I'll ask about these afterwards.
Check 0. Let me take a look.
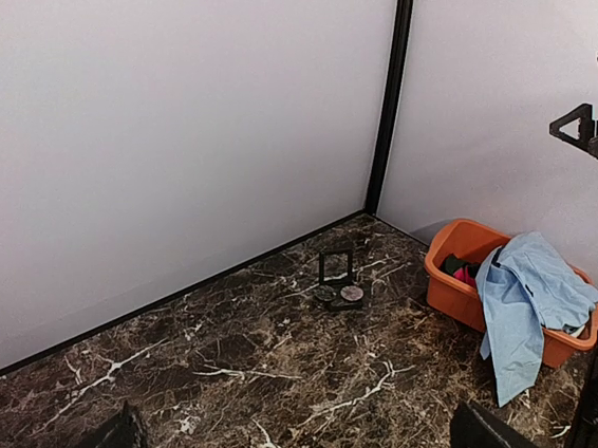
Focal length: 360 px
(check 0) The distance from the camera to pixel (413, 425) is 464 mm.
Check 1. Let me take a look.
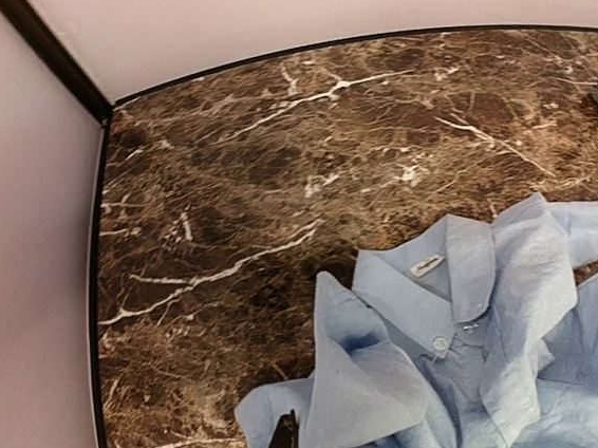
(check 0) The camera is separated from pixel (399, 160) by 977 mm.
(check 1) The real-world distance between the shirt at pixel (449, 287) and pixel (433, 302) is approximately 21 mm.
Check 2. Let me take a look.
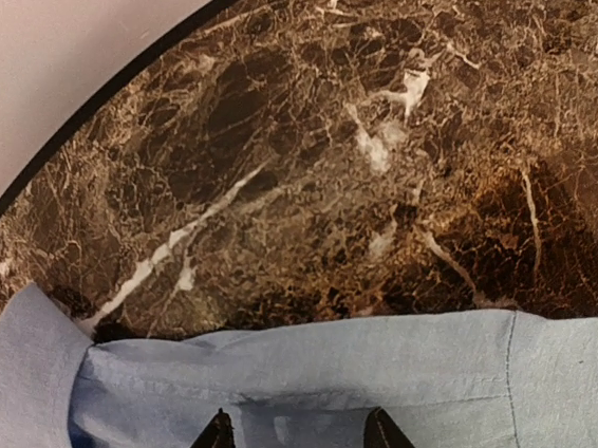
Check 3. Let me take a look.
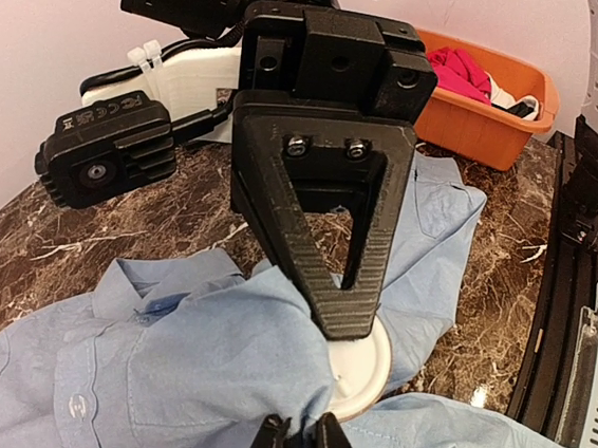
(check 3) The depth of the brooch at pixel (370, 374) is 100 mm.
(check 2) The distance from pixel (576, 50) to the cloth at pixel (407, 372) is 144 mm.
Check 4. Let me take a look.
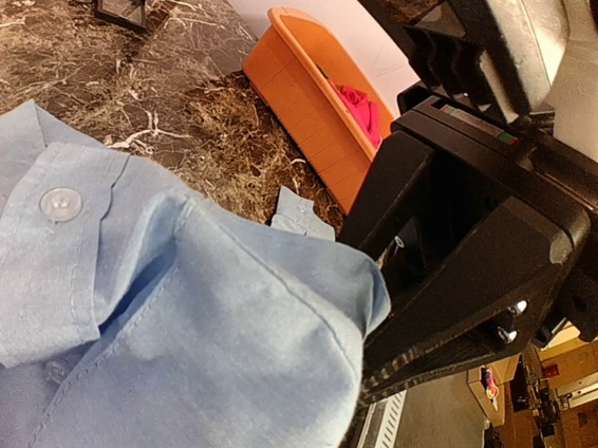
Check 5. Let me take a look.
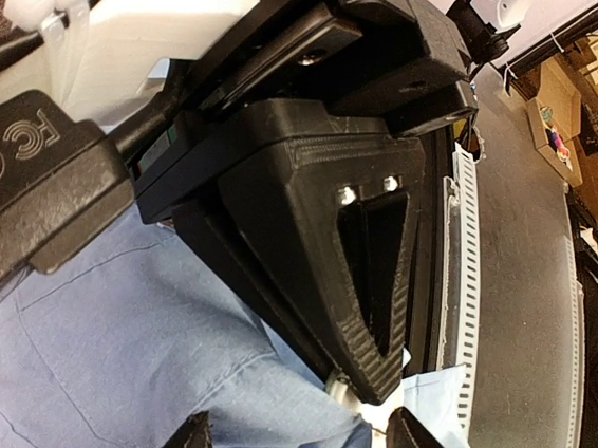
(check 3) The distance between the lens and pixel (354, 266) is 114 mm.
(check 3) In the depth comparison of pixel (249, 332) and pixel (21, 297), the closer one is pixel (249, 332).
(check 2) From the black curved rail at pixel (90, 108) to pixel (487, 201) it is 178 mm.
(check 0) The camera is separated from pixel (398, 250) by 865 mm.
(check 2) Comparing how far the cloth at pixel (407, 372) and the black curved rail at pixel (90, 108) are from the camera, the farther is the black curved rail.
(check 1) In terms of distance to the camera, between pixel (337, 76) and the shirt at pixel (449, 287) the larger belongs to pixel (337, 76).
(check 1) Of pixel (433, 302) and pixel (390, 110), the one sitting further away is pixel (390, 110).
